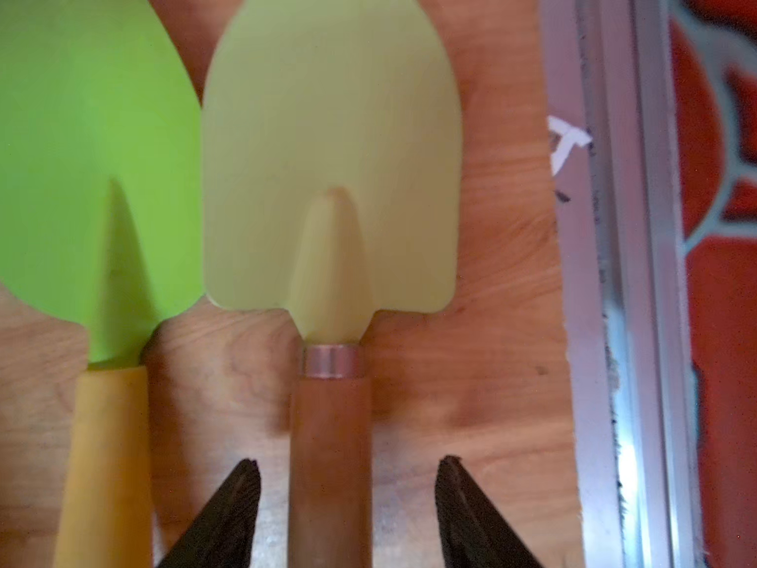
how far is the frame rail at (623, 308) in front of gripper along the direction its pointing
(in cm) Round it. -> around 6 cm
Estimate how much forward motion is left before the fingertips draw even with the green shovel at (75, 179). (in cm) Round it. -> around 3 cm
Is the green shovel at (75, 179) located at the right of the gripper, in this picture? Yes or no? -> no
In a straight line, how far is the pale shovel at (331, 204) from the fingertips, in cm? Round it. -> around 7 cm
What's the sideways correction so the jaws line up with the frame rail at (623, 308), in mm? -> right: 117 mm
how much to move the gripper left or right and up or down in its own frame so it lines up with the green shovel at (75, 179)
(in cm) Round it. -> left: 8 cm, up: 7 cm
